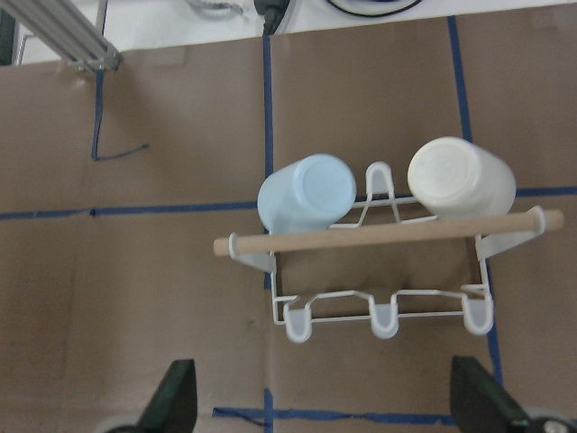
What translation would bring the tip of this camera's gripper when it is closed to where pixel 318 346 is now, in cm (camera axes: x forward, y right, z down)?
(30.3, 1.9, 8.6)

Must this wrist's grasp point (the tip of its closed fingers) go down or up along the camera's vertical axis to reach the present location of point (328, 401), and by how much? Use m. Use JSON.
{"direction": "down", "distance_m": 0.141}

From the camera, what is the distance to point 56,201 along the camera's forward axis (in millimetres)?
560

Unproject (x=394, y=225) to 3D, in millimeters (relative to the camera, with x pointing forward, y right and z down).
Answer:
(305, 76, 6)

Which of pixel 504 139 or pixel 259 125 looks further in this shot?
pixel 259 125

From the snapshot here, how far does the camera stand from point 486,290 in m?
0.44

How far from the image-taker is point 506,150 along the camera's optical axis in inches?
18.77

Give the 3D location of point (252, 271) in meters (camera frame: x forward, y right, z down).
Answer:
(0.495, -0.044, 0.065)

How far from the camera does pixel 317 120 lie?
0.52m

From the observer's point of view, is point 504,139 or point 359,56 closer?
point 504,139

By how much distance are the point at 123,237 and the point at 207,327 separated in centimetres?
16.0

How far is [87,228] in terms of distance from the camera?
543mm

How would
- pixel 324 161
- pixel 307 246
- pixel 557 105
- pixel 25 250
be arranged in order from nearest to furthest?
pixel 307 246, pixel 324 161, pixel 557 105, pixel 25 250

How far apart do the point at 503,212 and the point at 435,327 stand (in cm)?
15.5

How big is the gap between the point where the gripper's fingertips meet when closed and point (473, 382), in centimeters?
5.5

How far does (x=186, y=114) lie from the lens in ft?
1.83

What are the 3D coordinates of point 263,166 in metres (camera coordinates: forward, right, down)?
(0.523, -0.033, -0.062)

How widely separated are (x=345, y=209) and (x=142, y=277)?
291 mm

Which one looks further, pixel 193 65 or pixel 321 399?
pixel 193 65

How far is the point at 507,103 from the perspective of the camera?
488mm

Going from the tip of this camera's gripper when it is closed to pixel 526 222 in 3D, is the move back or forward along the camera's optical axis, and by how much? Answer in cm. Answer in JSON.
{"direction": "forward", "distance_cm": 12.9}

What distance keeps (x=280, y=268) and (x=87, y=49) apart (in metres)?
0.38

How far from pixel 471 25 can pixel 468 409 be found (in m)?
0.51

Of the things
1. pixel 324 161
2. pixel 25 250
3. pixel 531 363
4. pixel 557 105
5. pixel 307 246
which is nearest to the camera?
pixel 307 246

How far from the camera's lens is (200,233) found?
1.696 feet

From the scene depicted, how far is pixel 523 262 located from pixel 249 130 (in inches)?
13.89

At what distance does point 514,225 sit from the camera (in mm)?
291
